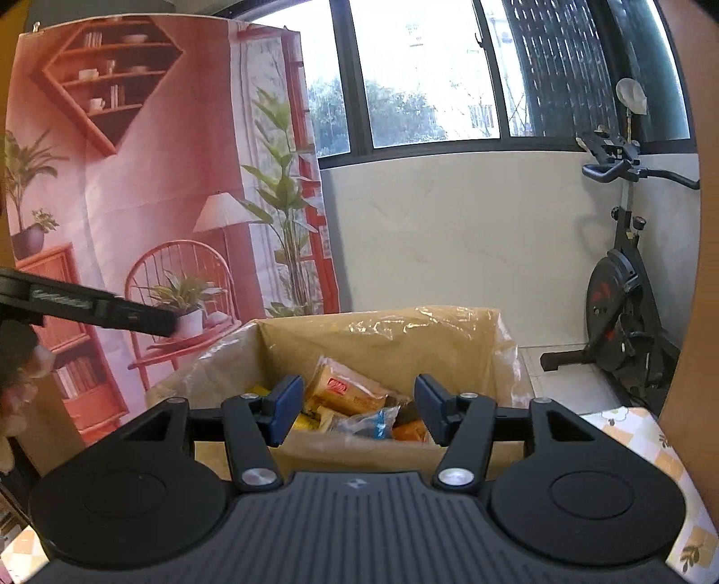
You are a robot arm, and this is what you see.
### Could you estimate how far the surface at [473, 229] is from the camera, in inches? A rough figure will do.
It's 60 in away.

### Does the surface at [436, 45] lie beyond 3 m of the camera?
No.

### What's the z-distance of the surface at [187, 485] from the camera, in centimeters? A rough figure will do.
5 cm, roughly.

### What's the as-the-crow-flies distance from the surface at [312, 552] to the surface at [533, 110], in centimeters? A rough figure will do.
Estimated: 189 cm.

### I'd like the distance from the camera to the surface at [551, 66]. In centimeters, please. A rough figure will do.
Somewhere near 123 cm.

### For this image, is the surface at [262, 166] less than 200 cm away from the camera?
Yes.

